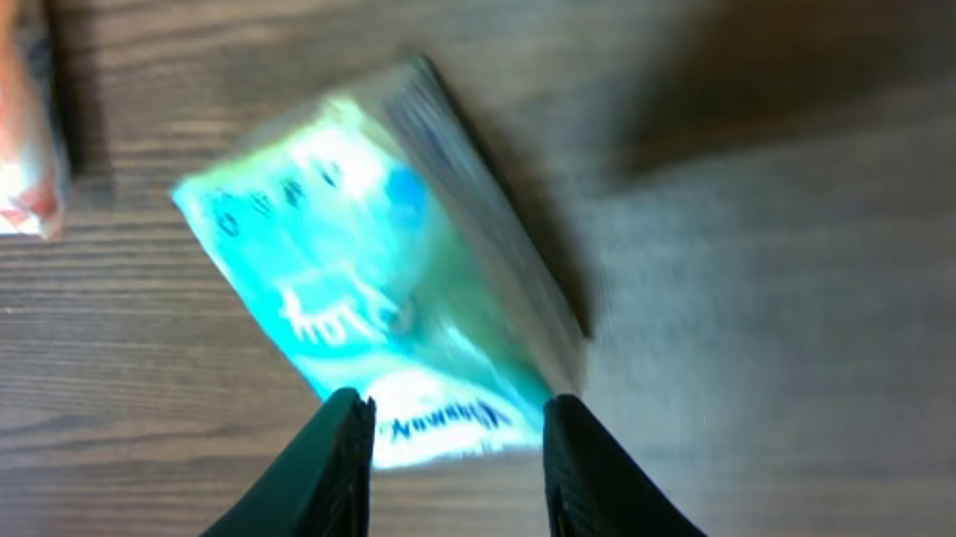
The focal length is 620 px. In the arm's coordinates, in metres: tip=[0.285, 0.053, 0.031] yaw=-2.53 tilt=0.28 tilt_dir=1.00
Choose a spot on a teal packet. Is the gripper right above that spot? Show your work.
Teal packet: pixel (360, 234)
Going straight down, the gripper lands at: (489, 369)
Error right in the picture: about -0.022 m
Error up in the picture: about 0.023 m
Picture right, in the arm's axes = (cos(yaw), sin(yaw)) = (cos(-2.53), sin(-2.53)) = (-0.819, -0.574)
Picture up, in the arm's axes = (-sin(yaw), cos(yaw)) = (0.574, -0.819)
Move = error right * picture right + error up * picture up = -0.022 * (-0.819, -0.574) + 0.023 * (0.574, -0.819) = (0.031, -0.006) m
New position = tip + move = (0.285, 0.053) + (0.031, -0.006) = (0.316, 0.047) m
Distance to move = sqrt(0.031^2 + (-0.006)^2) = 0.032 m
Lined up (within 0.02 m)? 0.032 >= 0.02, so no
